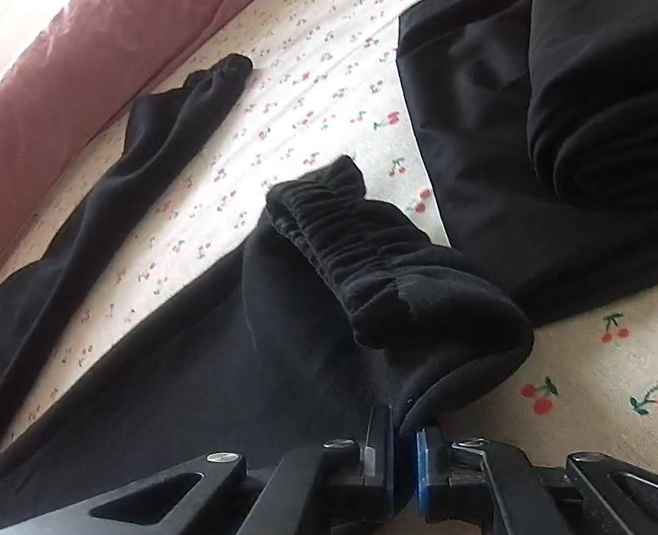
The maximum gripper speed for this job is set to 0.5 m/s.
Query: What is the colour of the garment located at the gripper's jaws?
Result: The garment is black.
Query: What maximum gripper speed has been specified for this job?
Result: The specified maximum gripper speed is 0.5 m/s.
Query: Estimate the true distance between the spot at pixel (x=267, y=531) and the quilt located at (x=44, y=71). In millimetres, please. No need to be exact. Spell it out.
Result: Seven hundred fifty millimetres.
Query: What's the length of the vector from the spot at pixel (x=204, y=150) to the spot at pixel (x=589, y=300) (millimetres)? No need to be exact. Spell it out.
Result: Three hundred twenty-four millimetres.
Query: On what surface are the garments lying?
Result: A cherry-patterned cloth
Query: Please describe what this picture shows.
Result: A gripper is positioned at a black garment with a gathered elastic end, which lies beside other black fabric on a pale, cherry-patterned cloth.
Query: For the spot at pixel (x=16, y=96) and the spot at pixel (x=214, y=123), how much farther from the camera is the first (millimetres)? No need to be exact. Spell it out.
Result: Two hundred six millimetres.
